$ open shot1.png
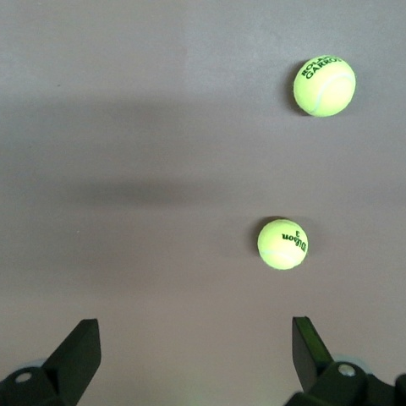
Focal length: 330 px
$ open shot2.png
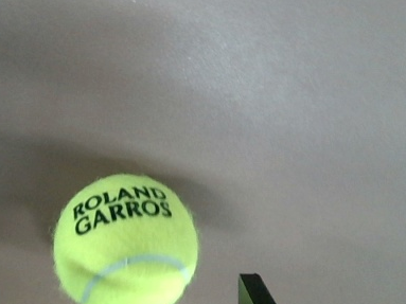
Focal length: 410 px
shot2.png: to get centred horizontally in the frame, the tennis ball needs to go right.
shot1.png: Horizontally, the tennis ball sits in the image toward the right.
